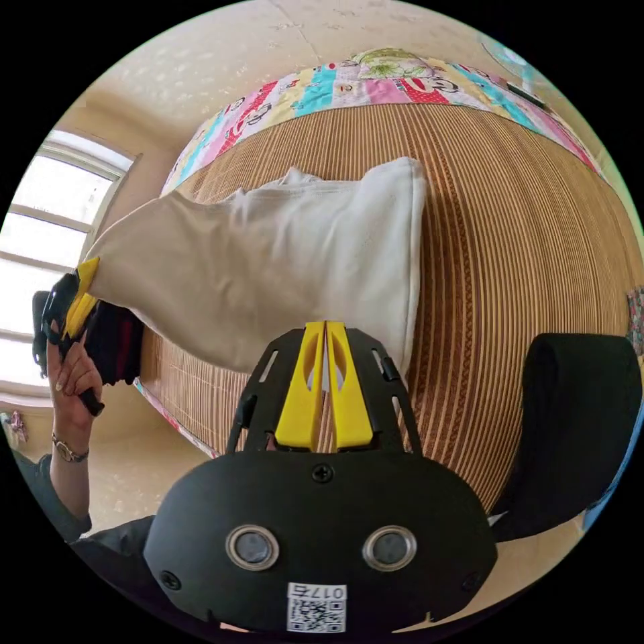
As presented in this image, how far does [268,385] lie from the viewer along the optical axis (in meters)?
0.078

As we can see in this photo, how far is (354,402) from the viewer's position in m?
0.072

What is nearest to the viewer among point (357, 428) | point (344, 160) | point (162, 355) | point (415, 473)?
point (415, 473)

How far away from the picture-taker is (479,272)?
0.525ft

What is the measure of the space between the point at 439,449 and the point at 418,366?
101 millimetres

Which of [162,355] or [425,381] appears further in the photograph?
[162,355]

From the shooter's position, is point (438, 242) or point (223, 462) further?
point (438, 242)

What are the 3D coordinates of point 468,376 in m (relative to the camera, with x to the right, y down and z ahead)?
(0.157, 0.050, 0.158)

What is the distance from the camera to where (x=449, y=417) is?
0.530ft

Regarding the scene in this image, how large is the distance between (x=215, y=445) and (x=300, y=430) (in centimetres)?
34.7

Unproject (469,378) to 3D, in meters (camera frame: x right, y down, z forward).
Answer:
(0.159, 0.052, 0.157)

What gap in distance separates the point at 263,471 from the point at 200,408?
0.361 meters

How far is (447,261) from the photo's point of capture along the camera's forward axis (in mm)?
177

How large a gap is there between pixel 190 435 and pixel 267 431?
42.4 centimetres

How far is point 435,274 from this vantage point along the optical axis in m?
0.182

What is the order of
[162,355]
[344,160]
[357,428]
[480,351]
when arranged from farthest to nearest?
[162,355], [344,160], [480,351], [357,428]

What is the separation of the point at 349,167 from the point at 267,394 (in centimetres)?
34.2

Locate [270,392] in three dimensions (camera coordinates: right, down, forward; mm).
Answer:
(-21, 27, 75)

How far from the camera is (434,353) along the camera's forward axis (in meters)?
0.176

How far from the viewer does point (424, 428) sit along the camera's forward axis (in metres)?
0.170

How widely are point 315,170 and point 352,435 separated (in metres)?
0.370

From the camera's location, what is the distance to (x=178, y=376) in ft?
1.160

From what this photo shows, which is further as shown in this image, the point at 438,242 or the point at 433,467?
the point at 438,242
